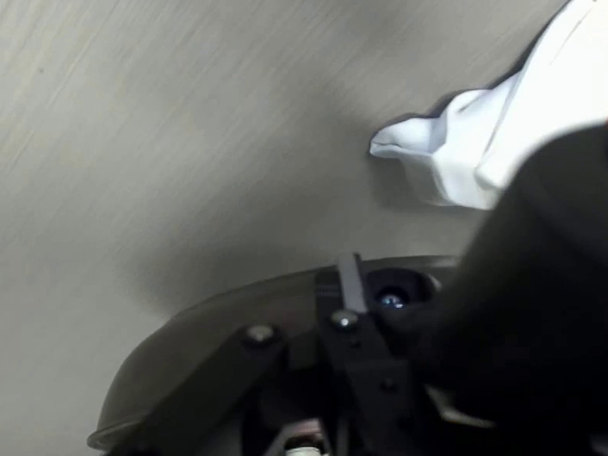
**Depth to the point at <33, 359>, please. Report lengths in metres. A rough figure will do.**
0.58 metres

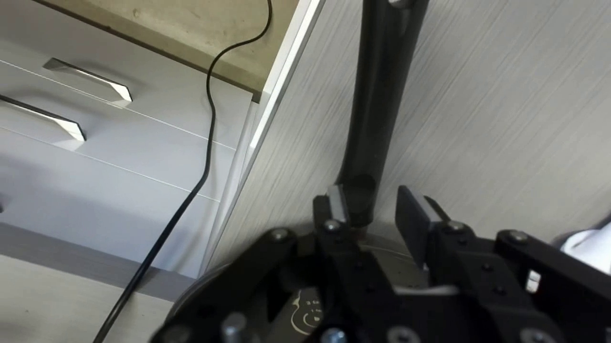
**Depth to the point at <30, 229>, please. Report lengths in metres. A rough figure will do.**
0.41 metres

